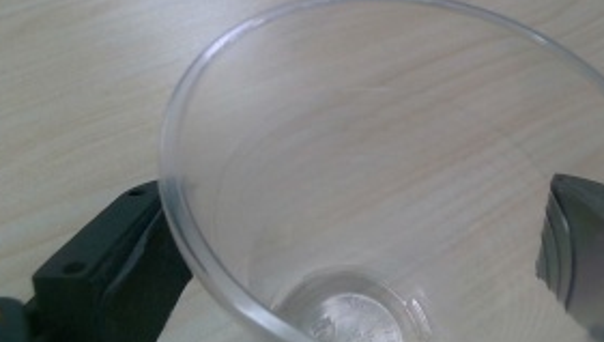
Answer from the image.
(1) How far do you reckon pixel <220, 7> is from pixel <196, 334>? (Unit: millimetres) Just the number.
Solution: 170
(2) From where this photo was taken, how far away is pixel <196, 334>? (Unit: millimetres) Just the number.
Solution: 139
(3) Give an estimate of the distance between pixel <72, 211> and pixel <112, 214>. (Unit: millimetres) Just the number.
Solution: 94
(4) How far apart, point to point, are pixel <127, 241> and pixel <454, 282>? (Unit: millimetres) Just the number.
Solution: 112
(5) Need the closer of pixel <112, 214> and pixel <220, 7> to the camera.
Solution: pixel <112, 214>
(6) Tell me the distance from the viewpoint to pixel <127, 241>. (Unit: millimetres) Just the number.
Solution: 75
